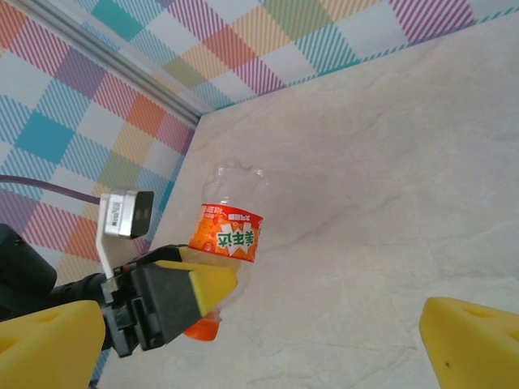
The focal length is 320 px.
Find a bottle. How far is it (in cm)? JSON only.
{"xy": [229, 231], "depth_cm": 25.8}
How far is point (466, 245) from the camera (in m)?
0.328
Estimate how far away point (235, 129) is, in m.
0.738
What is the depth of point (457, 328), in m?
0.077
